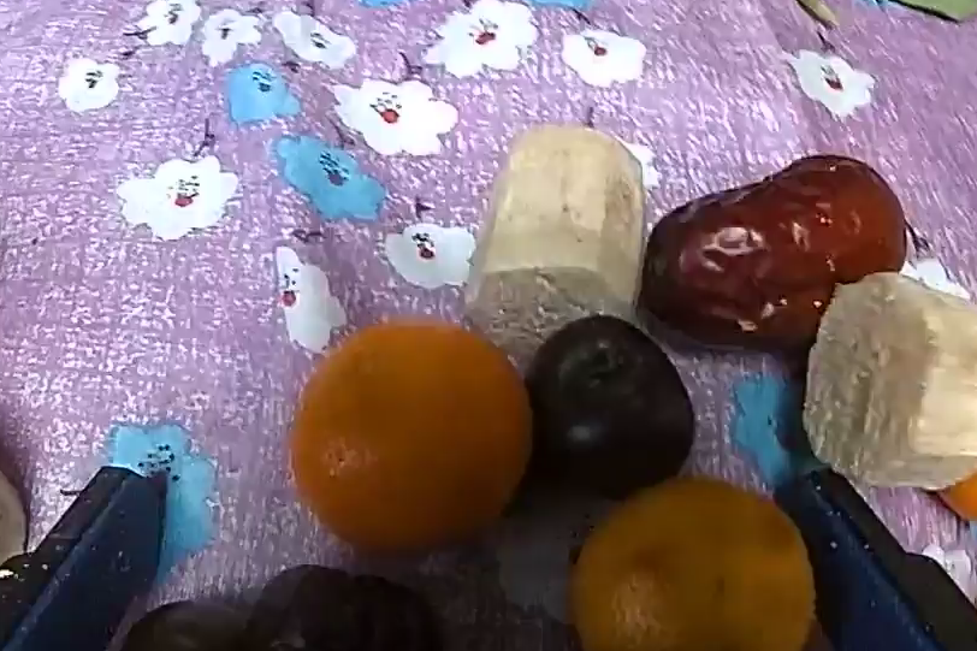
In the real world, how wide is the orange at (410,433) (inches)? Just the number.
1.2
how far the pale chunk at (911,373) from the orange at (410,433)
Answer in inches. Just the number.
2.7
